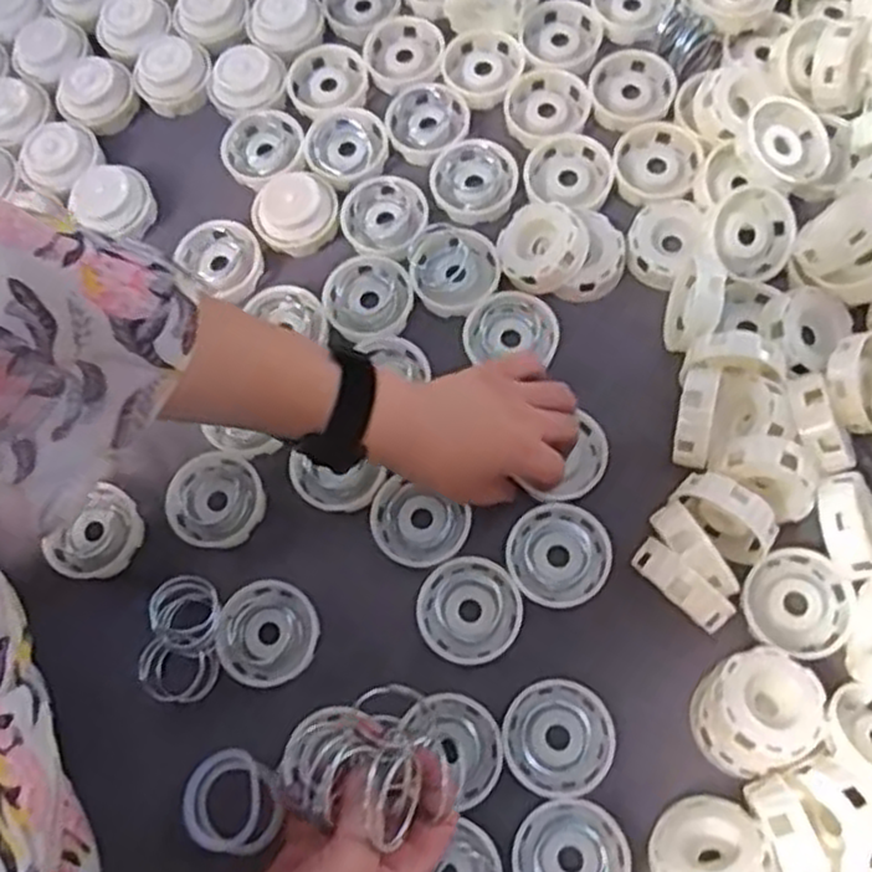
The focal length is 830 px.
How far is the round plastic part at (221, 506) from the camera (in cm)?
54.7
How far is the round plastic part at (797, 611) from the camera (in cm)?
49.0
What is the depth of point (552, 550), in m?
0.502
